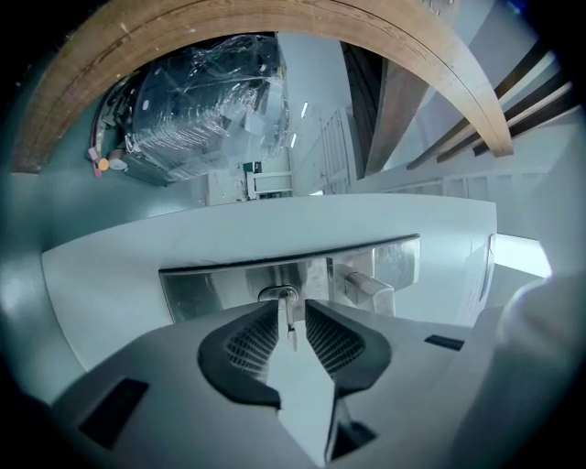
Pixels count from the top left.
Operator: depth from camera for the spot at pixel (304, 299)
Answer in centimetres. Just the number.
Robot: 13.4
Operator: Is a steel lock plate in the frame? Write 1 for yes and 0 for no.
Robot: 1
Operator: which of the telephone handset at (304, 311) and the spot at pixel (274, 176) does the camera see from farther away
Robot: telephone handset not found
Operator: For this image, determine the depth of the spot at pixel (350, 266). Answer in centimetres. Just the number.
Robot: 14.0
